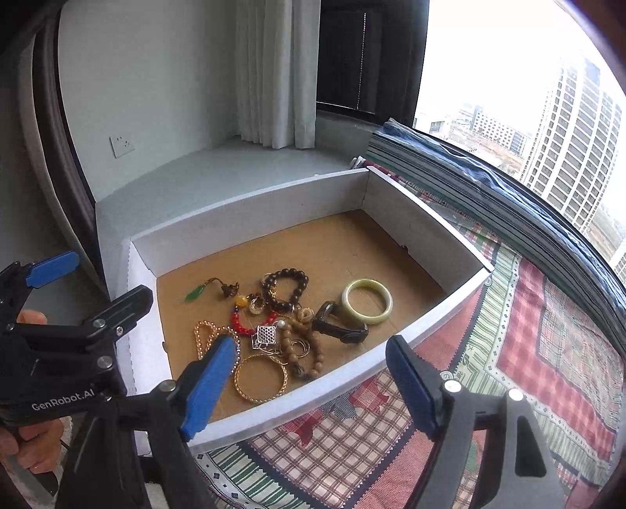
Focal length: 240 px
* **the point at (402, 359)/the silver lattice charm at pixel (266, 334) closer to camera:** the point at (402, 359)
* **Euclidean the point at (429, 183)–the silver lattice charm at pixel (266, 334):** 55.9 centimetres
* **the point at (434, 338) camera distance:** 31.8 centimetres
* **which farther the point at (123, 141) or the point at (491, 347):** the point at (123, 141)
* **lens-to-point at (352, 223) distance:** 47.8 centimetres
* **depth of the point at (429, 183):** 56.2 centimetres
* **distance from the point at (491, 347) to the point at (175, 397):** 42.6 centimetres
